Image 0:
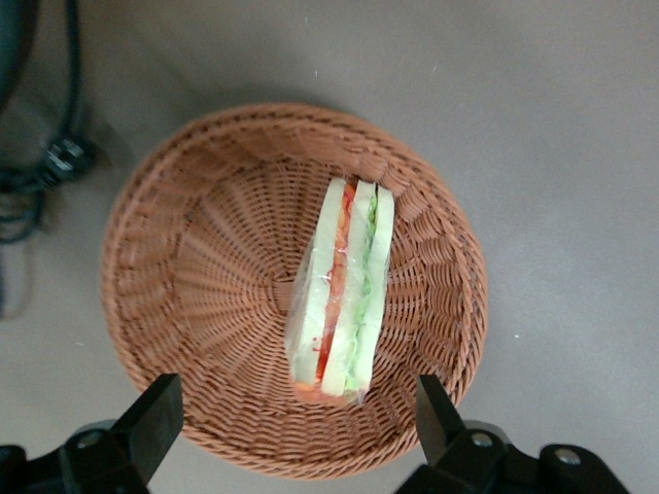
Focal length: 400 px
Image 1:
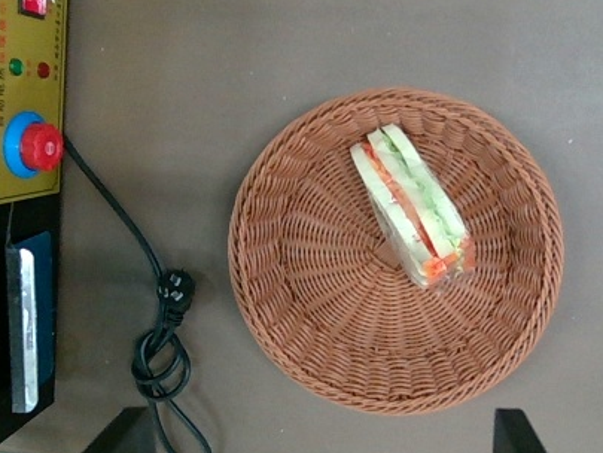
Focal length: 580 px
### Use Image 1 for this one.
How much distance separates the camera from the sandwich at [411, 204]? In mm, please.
About 446 millimetres from the camera.

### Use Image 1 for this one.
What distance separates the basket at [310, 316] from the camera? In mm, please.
The basket at [310, 316] sits about 572 millimetres away.

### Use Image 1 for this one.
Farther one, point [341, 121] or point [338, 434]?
Point [338, 434] is the more distant one.

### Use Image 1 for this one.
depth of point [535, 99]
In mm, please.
Maybe 506 millimetres.

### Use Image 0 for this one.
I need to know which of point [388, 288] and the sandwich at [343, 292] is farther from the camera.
The more distant is point [388, 288].

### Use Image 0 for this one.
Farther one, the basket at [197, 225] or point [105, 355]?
It would be point [105, 355].

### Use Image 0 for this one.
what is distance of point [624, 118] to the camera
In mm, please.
Maybe 286 millimetres.

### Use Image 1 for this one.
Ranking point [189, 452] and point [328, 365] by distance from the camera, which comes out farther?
I'd go with point [189, 452].

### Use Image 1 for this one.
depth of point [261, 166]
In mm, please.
514 millimetres from the camera.

